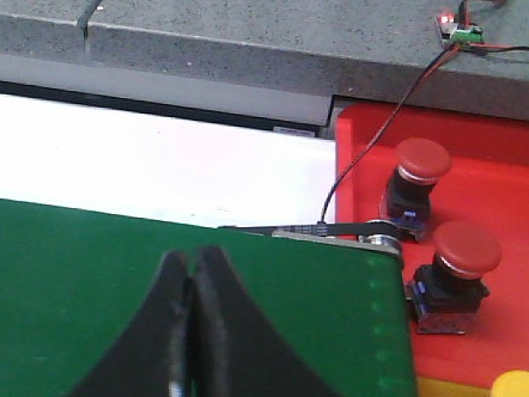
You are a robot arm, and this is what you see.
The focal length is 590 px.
Any idea how wide the red button at pixel (425, 159) is?
Options: 5.2 cm | 2.4 cm | 3.5 cm
3.5 cm
which is deeper the red tray at pixel (510, 183) or the red button at pixel (425, 159)
Options: the red tray | the red button
the red tray
